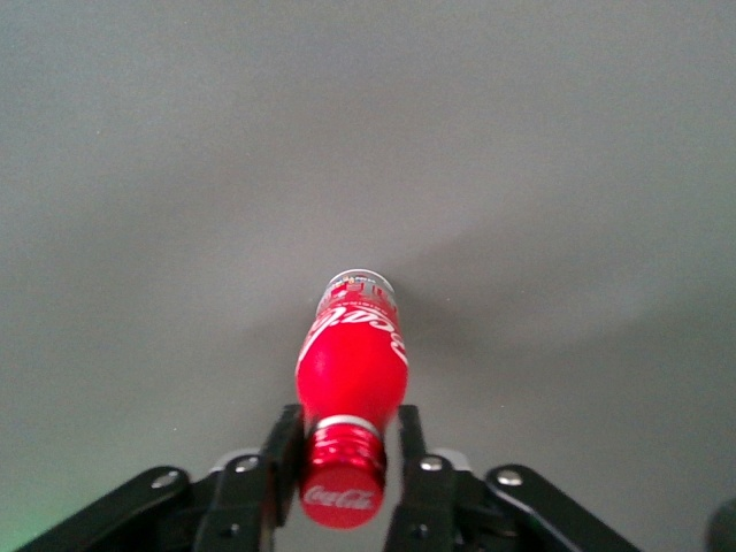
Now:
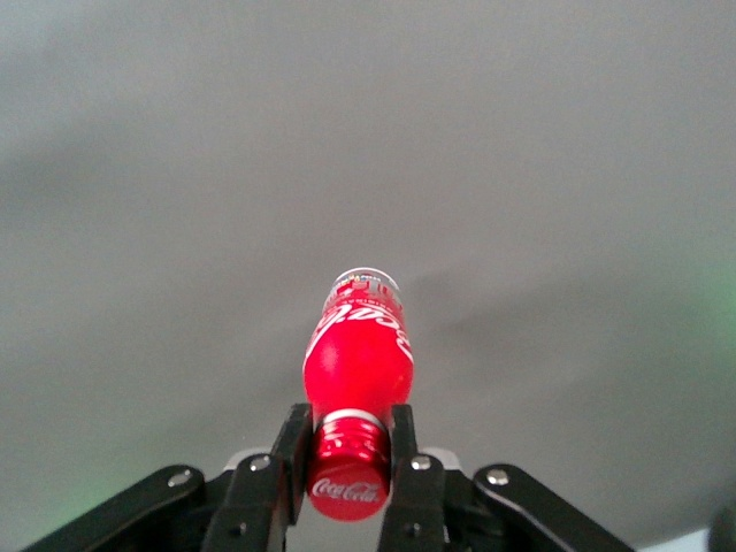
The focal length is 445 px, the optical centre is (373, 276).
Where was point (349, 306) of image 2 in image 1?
moved
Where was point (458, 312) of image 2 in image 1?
[461, 219]
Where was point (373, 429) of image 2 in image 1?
moved
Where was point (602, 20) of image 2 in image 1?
out of view
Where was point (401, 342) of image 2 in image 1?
moved
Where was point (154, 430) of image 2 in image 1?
[50, 425]
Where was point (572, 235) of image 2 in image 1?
[627, 82]
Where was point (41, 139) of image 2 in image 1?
out of view
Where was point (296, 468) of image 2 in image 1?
on the gripper
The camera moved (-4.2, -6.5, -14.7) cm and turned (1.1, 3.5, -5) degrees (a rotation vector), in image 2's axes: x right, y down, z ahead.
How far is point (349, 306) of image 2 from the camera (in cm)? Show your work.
Match in image 1: it moved, so can't triangulate
Estimated depth: about 21.2 cm
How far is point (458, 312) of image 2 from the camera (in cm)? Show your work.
Match in image 1: (461, 219)
Lens distortion: small
Corrected for the turn = (461, 219) rotated by (-1.1, -3.5, 5) degrees = (437, 235)
Disparity in y = 235 - 312 = -77 px
Pixels from centre = 235 - 276 = -41 px
Depth = (focal length * move down - pixels from centre * move ahead) / disparity = (445 * (-6.5) - (-41) * (-14.7)) / (-77) = (-2892.5 - 602.7) / (-77) = -3495.2 / (-77) = 45.4 cm
